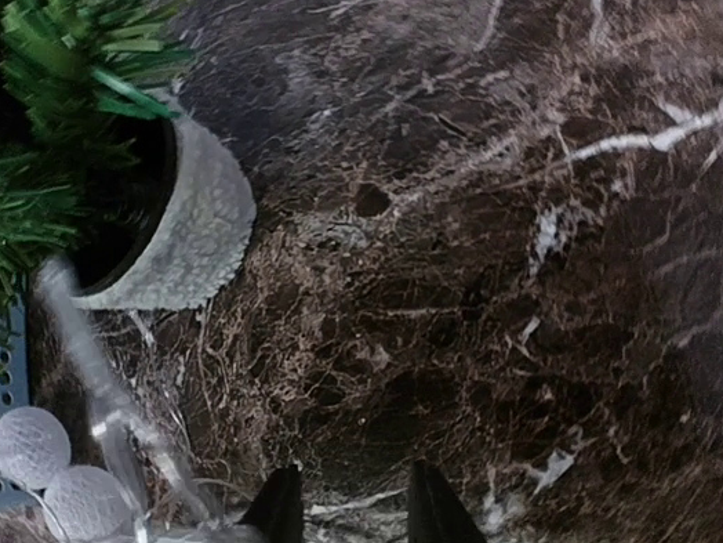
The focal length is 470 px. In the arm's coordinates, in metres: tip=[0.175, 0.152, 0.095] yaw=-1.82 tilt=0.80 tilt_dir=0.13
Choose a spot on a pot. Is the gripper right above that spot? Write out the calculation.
Pot: at (188, 253)
Spot straight below the gripper: (438, 440)
Error right in the picture ≈ -0.091 m
Error up in the picture ≈ 0.075 m
Picture right, in the arm's axes = (cos(yaw), sin(yaw)) = (cos(-1.82), sin(-1.82)) = (-0.247, -0.969)
Picture up, in the arm's axes = (-sin(yaw), cos(yaw)) = (0.969, -0.247)
Move = error right * picture right + error up * picture up = -0.091 * (-0.247, -0.969) + 0.075 * (0.969, -0.247) = (0.095, 0.070) m
New position = tip + move = (0.175, 0.152) + (0.095, 0.070) = (0.270, 0.222) m
Distance to move = sqrt(0.095^2 + 0.070^2) = 0.118 m
Lined up (within 0.02 m)? 0.118 >= 0.02, so no
